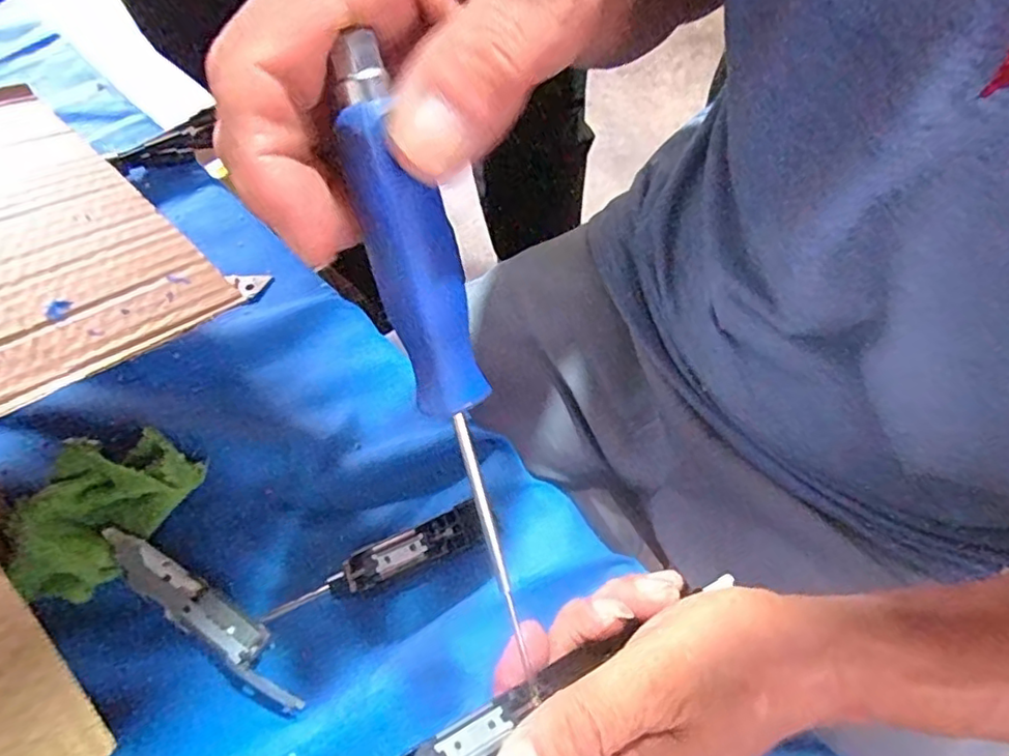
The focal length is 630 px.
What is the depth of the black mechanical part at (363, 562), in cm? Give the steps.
Opposite edges: (261, 619), (479, 518)
Physical size ≈ 10.7 cm
Size in the image = sqrt((479 - 261)^2 + (619 - 518)^2) = 240 px
Distance = focal length * physical size / size in the image = 630 * 10.7 / 240 = 28.1 cm
